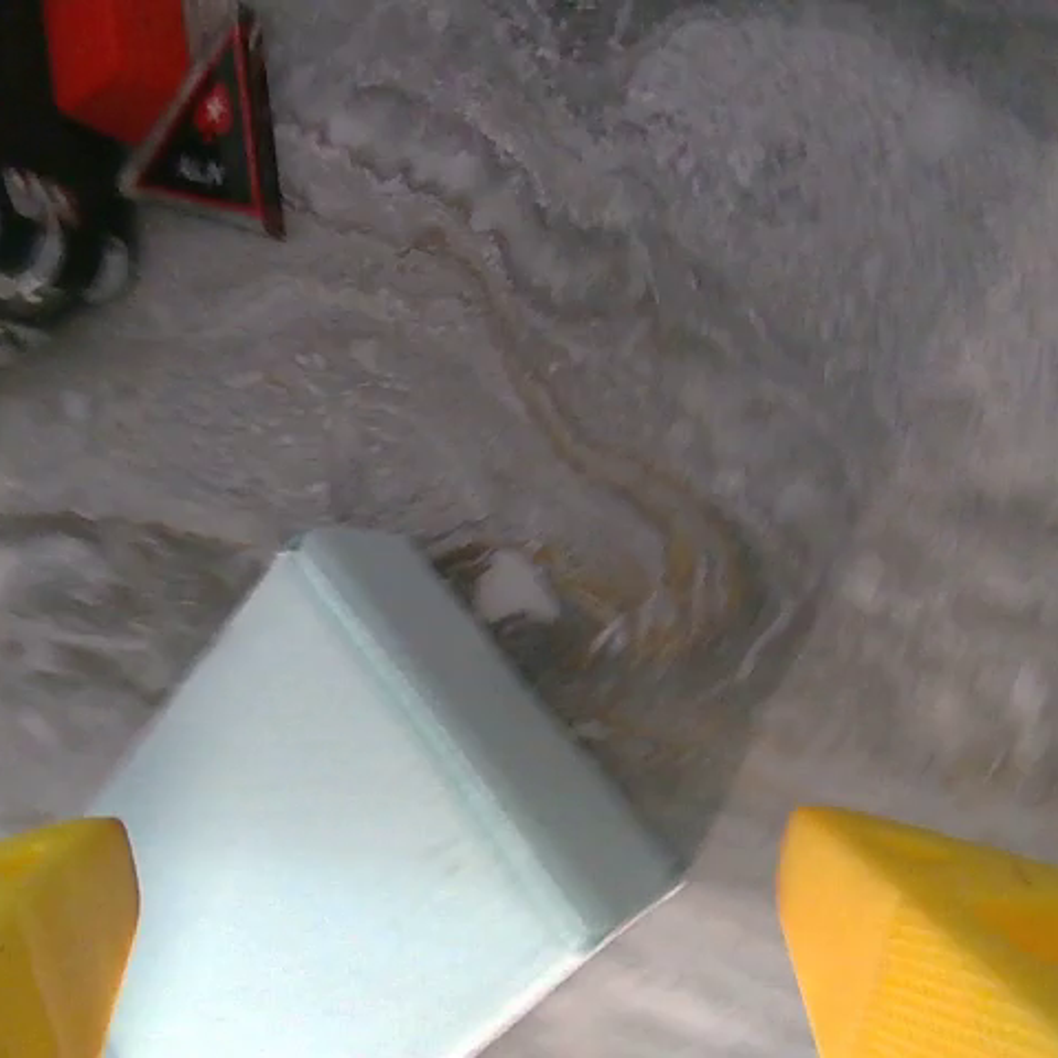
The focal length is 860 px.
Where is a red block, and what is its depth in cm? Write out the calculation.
Location: (120, 54)
Opposite edges: (51, 72), (186, 72)
Apparent span = 186 − 51 = 135 px
Physical span ≈ 3.9 cm
Distance = focal length × physical span / apparent span = 860 × 3.9 / 135 = 24.8 cm
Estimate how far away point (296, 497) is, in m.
0.24
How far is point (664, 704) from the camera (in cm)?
18.8
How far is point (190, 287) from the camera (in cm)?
26.7
